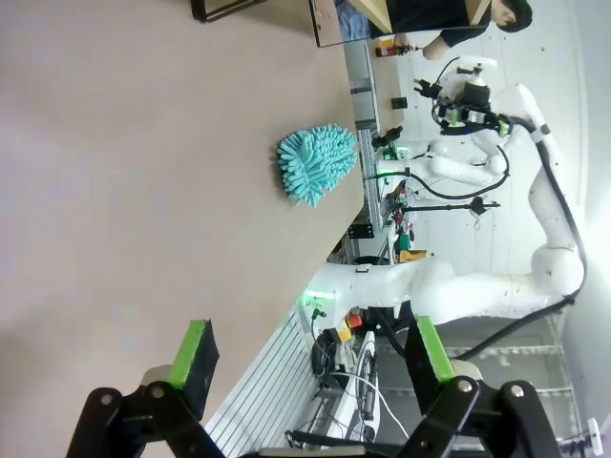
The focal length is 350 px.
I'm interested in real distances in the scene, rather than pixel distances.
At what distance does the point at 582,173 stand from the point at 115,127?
13.473 ft

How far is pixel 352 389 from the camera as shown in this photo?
3.544 ft

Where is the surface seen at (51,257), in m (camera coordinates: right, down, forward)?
(-0.180, 0.016, 0.199)

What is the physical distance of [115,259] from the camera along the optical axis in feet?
0.832

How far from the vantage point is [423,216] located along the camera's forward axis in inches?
145.73

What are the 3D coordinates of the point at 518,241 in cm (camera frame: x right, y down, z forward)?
(241.2, 8.8, 341.0)

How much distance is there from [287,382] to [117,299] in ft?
2.232

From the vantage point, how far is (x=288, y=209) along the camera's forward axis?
1.777ft

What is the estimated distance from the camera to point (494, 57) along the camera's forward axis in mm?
2733

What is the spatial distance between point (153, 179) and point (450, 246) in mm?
3899

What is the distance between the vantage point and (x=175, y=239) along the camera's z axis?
1.048 feet

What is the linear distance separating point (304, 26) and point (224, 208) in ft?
1.470

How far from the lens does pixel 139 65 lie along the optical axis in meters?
0.267

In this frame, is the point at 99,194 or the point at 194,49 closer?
the point at 99,194

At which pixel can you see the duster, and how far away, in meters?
[317, 163], 0.536 meters

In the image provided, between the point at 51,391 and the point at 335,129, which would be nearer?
the point at 51,391

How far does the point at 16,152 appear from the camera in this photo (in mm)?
170

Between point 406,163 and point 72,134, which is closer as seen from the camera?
point 72,134
